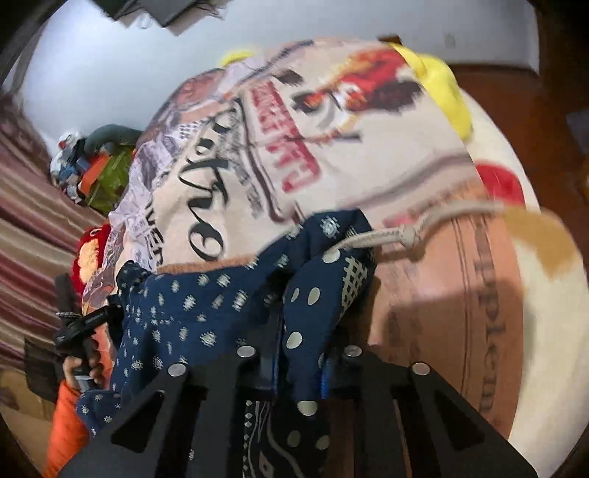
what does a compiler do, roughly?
translates source code into machine code
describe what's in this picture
A black gripper is over a bunched navy fabric with white patterns and a cream cord, on top of a colourful printed cloth, with a person holding a dark device at the left.
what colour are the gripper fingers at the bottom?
The gripper fingers are black.
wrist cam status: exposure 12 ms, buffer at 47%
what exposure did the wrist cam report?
12 ms
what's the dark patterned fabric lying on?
a printed cloth with lettering
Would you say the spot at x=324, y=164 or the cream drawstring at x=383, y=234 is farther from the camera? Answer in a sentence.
Seen from the camera, of the spot at x=324, y=164 and the cream drawstring at x=383, y=234 the further one is the spot at x=324, y=164.
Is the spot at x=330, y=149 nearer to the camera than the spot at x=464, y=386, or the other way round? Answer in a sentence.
Out of the spot at x=464, y=386 and the spot at x=330, y=149, closest to the camera is the spot at x=464, y=386.
